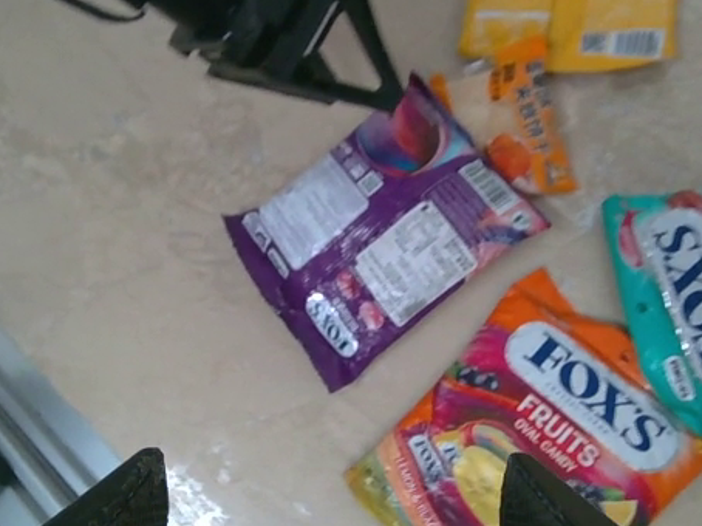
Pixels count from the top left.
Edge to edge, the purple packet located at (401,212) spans 0.154 m.
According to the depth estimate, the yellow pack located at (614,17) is 0.383 m from the camera.
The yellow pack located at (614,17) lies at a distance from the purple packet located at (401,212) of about 0.189 m.
